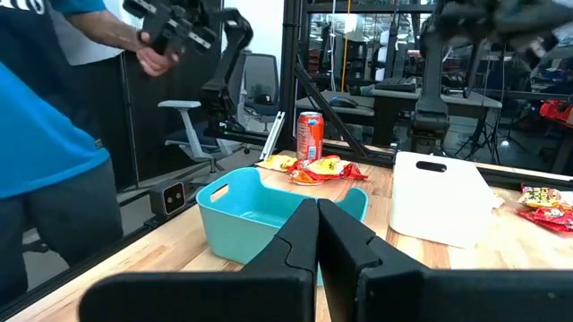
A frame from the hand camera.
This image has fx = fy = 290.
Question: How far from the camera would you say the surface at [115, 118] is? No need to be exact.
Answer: Roughly 80 inches.

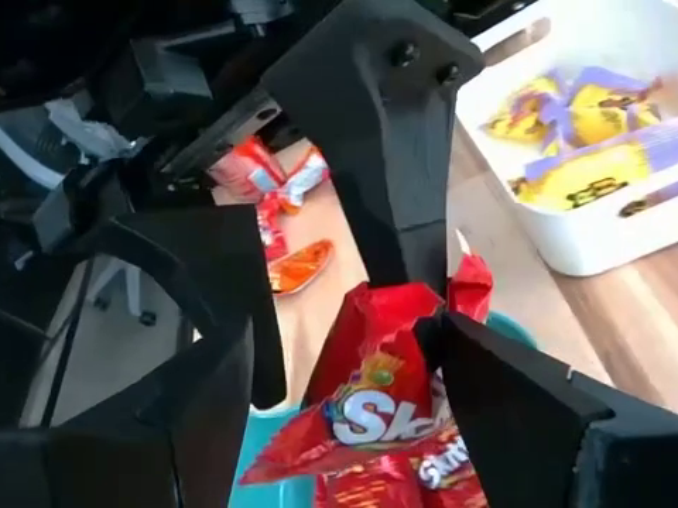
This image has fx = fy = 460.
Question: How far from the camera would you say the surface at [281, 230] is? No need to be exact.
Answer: Roughly 18 inches.

